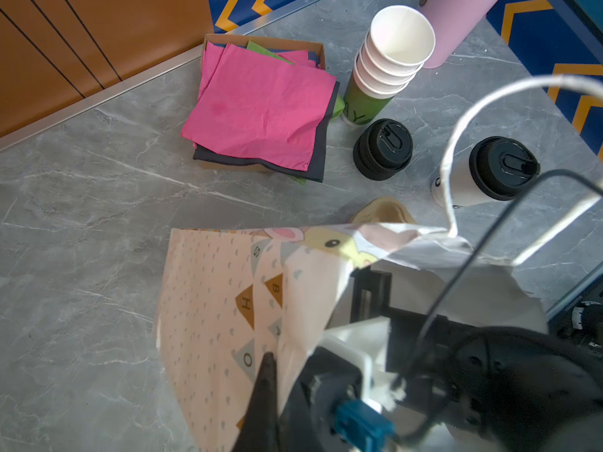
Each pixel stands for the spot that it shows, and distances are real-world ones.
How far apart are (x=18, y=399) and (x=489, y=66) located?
996mm

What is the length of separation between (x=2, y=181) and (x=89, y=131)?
0.503 feet

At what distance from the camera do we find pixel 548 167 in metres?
0.547

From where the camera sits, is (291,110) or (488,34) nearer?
(291,110)

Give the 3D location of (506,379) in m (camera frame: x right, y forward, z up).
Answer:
(0.100, 0.137, -0.071)

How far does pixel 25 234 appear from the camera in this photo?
36.1 cm

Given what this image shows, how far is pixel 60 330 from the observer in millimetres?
349

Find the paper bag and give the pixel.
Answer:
[213, 281]

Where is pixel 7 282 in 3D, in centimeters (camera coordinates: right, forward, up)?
(-45.1, 34.6, -8.1)

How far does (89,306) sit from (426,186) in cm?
60.1

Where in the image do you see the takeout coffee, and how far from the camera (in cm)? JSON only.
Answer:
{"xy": [484, 176], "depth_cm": 38.2}

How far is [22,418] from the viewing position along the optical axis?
1.062 feet

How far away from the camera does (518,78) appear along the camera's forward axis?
1.889 ft

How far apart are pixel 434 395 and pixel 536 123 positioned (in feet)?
2.072

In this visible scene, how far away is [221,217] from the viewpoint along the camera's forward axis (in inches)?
16.51

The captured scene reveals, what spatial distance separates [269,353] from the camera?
9.1 cm

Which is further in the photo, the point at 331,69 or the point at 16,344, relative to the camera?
the point at 331,69

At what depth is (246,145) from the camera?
0.394 meters

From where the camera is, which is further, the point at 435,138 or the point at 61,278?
the point at 435,138
